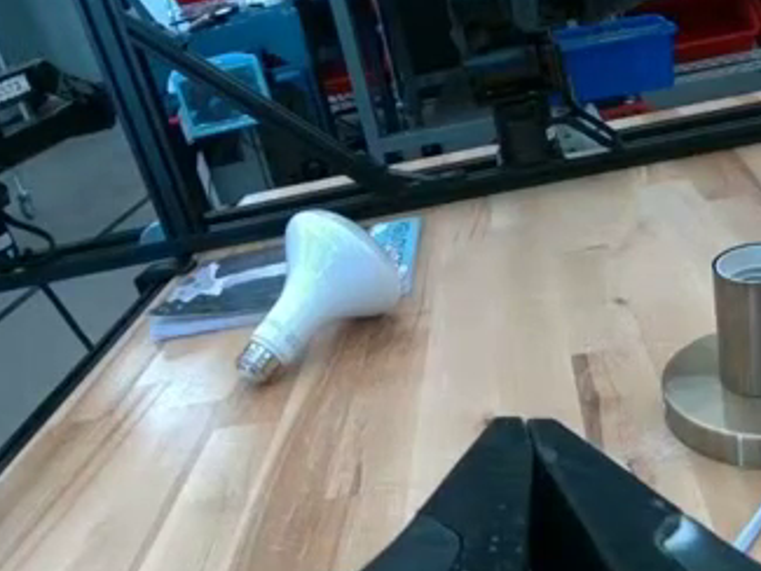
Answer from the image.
Q: Suppose the round disc is to be moved into the lightbulb's column of the photo. Is the needed shift toward the left?
A: Yes.
Q: Passing an item from the spot of the lightbulb to the spot of the round disc, which image direction does it move: left or right?
A: Right.
Q: Moving straight from the camera at a steady speed, which of the round disc or the lightbulb would be reached sooner?
A: The round disc.
Q: If a depth image from this camera shows near things brighter, would the round disc appear brighter than the lightbulb?
A: Yes.
